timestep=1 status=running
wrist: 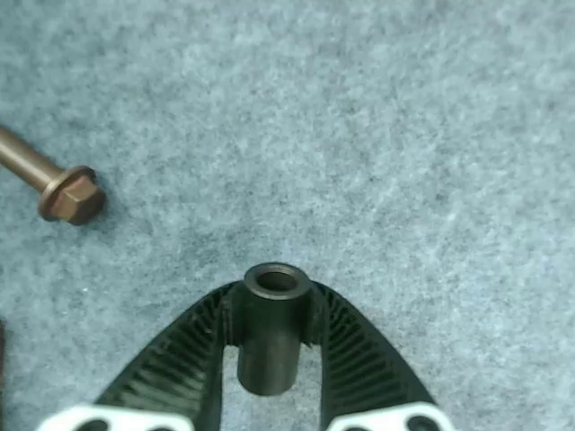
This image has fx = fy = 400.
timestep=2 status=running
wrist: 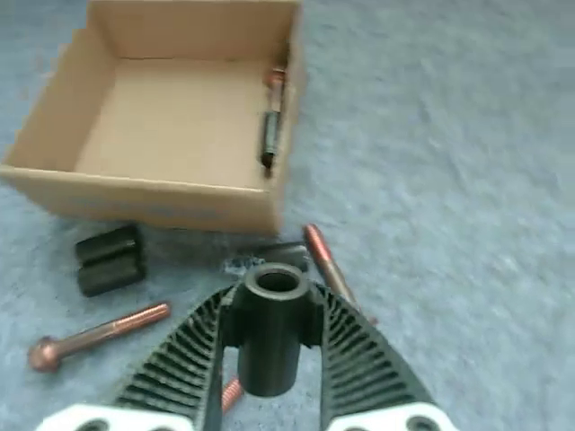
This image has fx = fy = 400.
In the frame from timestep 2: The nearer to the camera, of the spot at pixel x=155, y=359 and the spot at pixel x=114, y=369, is the spot at pixel x=155, y=359.
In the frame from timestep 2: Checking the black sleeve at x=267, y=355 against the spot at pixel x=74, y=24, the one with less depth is the black sleeve at x=267, y=355.
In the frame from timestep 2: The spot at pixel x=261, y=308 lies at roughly 10.5 centimeters from the camera.
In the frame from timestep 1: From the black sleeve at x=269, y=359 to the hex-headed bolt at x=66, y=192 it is 7.7 centimeters.
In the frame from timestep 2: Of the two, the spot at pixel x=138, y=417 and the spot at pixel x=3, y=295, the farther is the spot at pixel x=3, y=295.
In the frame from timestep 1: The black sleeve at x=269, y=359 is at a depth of 11.4 centimeters.
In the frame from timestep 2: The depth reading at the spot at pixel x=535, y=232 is 23.1 centimeters.
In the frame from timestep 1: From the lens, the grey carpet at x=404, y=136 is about 12.6 centimeters away.
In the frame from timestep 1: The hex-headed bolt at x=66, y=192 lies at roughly 12.1 centimeters from the camera.
